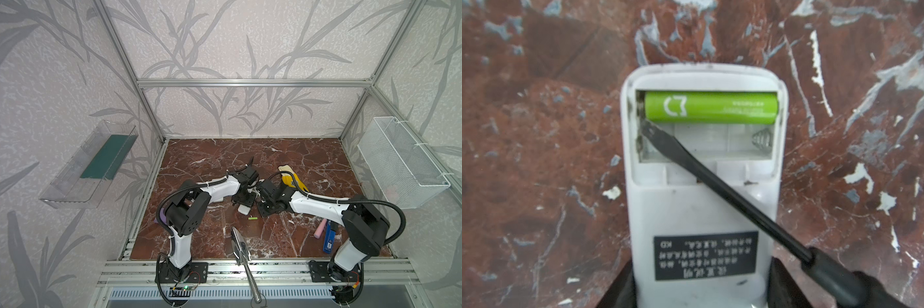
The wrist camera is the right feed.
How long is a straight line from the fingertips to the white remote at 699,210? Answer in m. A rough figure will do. The white remote at 699,210 is located 0.04 meters from the end effector's fingertips.
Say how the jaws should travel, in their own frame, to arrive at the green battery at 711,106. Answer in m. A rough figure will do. Getting the fingertips onto the green battery at 711,106 requires moving 0.00 meters right, 0.07 meters up and 0.01 meters forward.
